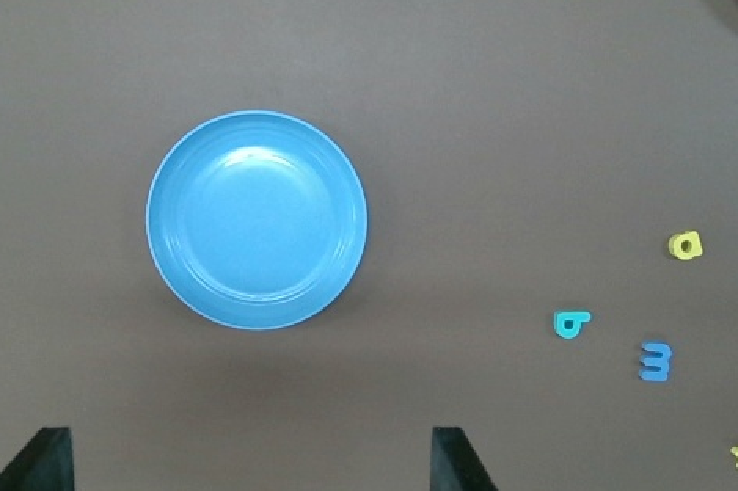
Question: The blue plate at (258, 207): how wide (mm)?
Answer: around 196 mm

